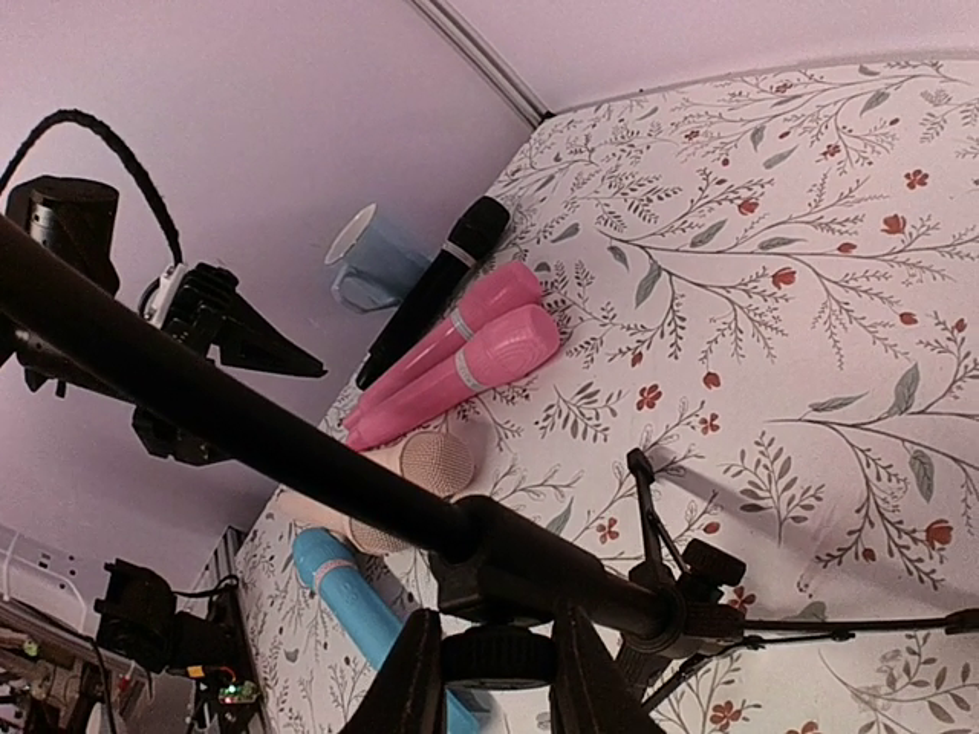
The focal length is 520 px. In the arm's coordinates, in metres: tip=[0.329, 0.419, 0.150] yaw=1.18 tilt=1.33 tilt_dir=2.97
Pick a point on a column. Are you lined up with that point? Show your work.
Column: pixel (230, 413)
Going straight down, the gripper lands at: (731, 683)
Offset right in the picture ~ 0.009 m (measured in the arm's xy plane; from this camera angle, the point appears left of the landing spot)
Offset up in the picture ~ 0.010 m
Picture right, in the arm's axes = (cos(yaw), sin(yaw)) = (cos(1.18), sin(1.18)) = (0.381, 0.925)
Picture up, in the arm's axes = (-sin(yaw), cos(yaw)) = (-0.925, 0.381)
Move = offset right * picture right + offset up * picture up = 0.009 * (0.381, 0.925) + 0.010 * (-0.925, 0.381) = (-0.006, 0.012) m
New position = tip + move = (0.329, 0.419) + (-0.006, 0.012) = (0.323, 0.431) m
Distance to move = sqrt((-0.006)**2 + 0.012**2) = 0.013 m
Lined up (within 0.02 m)? 0.013 < 0.02, so yes
